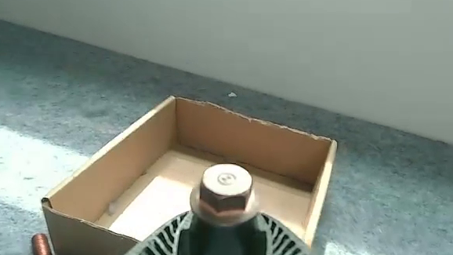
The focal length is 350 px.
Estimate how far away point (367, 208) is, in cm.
30.7
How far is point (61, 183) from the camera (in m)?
0.209
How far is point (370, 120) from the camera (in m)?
0.438
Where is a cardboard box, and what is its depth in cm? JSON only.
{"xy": [134, 186], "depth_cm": 28.6}
